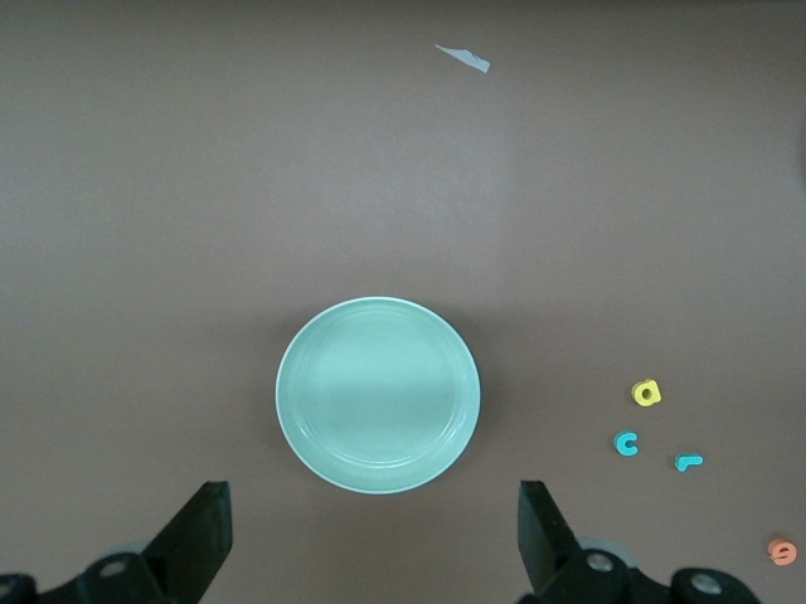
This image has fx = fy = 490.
fingertips—the green plate at pixel (379, 393) distance?

Measured from the fingertips, the green plate at pixel (379, 393) is 33.1 cm away.

